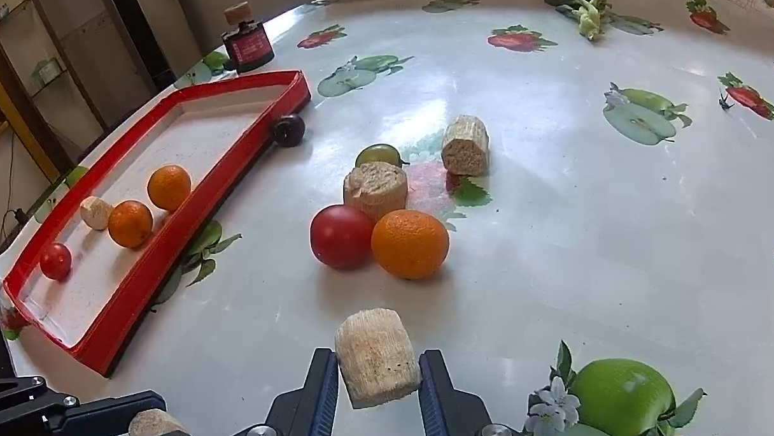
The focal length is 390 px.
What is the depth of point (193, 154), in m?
0.33
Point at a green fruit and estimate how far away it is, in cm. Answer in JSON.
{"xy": [379, 154], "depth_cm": 22.8}
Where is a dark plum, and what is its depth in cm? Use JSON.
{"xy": [289, 130], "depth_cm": 28.6}
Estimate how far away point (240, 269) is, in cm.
22.2
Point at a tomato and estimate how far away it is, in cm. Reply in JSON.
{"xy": [341, 236], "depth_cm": 19.1}
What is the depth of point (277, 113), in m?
0.30
